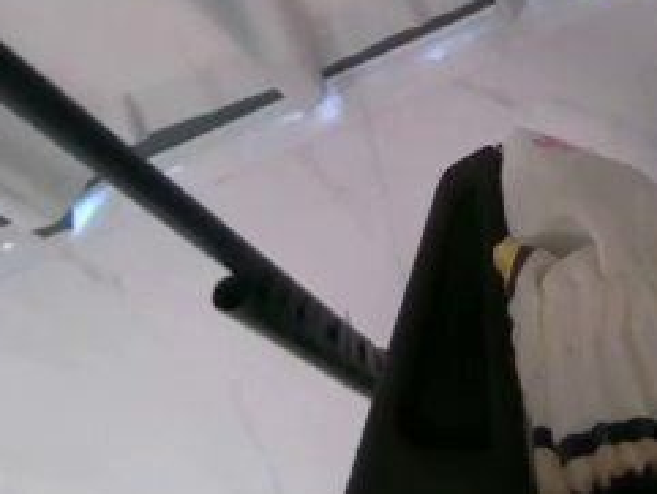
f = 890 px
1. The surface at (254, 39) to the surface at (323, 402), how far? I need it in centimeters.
roughly 60.0 centimeters
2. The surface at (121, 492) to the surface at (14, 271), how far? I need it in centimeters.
roughly 52.8 centimeters
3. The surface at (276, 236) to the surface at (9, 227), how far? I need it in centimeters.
roughly 60.4 centimeters
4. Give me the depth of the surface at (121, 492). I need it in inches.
roughly 57.5 inches
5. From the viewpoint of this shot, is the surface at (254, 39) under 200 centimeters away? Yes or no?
yes
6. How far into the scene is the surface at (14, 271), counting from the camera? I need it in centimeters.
roughly 176.0 centimeters
